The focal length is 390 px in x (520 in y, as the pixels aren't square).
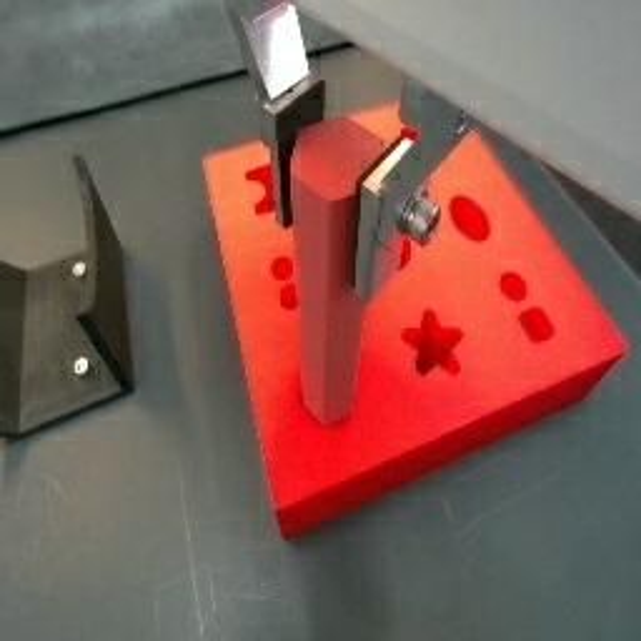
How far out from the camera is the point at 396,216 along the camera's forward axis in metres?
0.11

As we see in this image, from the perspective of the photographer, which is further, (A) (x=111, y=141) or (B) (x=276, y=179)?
(A) (x=111, y=141)

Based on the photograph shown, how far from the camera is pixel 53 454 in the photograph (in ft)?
0.87

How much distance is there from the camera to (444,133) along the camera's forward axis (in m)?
0.10

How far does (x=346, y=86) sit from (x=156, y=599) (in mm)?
423

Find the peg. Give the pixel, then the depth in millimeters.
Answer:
(331,314), 150 millimeters

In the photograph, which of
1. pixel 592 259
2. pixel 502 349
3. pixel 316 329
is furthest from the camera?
pixel 592 259

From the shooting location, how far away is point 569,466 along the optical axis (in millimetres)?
258

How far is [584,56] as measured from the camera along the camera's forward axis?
0.197ft

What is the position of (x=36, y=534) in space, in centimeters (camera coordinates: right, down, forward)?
(-17.3, 10.1, 24.2)

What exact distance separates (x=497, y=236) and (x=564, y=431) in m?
0.11

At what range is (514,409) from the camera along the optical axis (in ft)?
0.78

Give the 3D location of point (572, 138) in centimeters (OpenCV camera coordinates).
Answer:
(4.4, -2.3, 6.6)

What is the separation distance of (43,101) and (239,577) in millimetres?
438

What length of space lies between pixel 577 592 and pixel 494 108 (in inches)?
9.65

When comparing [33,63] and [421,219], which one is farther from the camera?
[33,63]

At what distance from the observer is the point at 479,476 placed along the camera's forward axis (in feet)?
0.84

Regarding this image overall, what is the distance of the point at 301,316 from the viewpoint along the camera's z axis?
0.537ft
